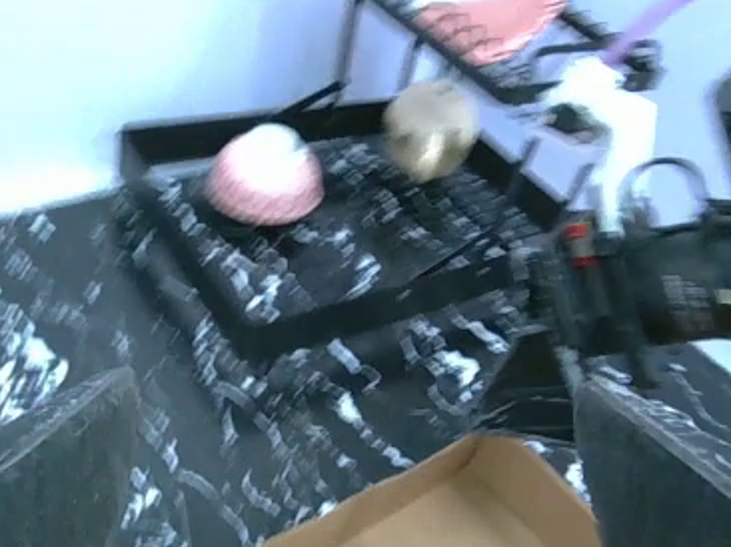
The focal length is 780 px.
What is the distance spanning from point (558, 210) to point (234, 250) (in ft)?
1.160

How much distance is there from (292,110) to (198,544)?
0.485 m

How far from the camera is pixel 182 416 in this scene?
0.591 meters

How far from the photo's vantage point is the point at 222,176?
2.498 feet

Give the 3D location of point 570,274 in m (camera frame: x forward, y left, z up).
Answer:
(0.348, -0.092, -0.001)

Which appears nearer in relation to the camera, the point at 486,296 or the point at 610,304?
the point at 610,304

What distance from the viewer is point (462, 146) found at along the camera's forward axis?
865 millimetres

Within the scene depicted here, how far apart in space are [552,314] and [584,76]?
112 millimetres

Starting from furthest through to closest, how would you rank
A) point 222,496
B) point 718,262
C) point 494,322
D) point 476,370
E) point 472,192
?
1. point 472,192
2. point 494,322
3. point 476,370
4. point 222,496
5. point 718,262

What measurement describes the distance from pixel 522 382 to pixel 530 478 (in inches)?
8.39

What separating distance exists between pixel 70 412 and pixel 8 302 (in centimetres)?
57.6

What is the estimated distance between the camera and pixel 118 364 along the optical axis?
0.614 metres

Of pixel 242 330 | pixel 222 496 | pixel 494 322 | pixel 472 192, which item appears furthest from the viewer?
pixel 472 192

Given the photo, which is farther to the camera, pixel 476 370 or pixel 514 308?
pixel 514 308

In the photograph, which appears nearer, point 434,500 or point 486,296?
point 434,500

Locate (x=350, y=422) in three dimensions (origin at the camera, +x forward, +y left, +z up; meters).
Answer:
(0.623, 0.012, -0.120)

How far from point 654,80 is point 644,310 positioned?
0.407m

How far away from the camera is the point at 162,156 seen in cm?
79.1

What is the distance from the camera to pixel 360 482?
0.581 m

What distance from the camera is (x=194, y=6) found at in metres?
0.744

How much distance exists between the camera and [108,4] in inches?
27.12

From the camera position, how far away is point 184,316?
2.197ft

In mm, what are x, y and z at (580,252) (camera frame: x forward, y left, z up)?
(351, -97, 9)
